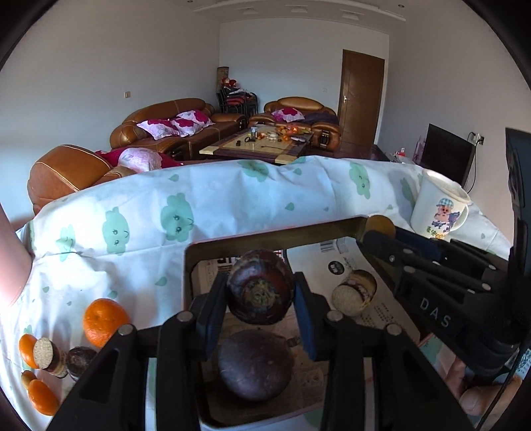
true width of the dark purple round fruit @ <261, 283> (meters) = 0.035
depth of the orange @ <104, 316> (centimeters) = 11.8
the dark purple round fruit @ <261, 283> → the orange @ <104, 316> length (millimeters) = 137
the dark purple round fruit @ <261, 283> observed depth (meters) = 0.101
